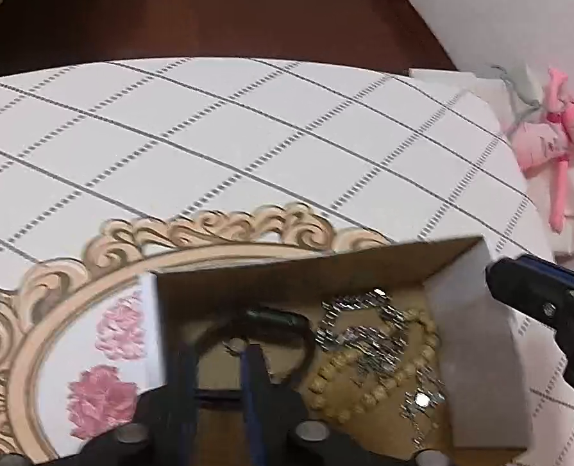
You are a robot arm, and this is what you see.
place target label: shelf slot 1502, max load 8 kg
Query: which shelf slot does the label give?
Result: The label gives shelf slot 1502.
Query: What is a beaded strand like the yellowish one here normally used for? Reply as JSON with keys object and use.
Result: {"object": "beaded strand", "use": "worn as jewelry"}
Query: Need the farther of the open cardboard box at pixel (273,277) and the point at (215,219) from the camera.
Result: the point at (215,219)
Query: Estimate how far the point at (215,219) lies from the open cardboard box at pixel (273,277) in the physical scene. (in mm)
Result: about 79 mm
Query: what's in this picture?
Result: An open box holding a beaded strand, a silvery chain and a black curved item sits on a patterned cloth, with dark gripper parts in the foreground.
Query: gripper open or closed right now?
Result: Looks open
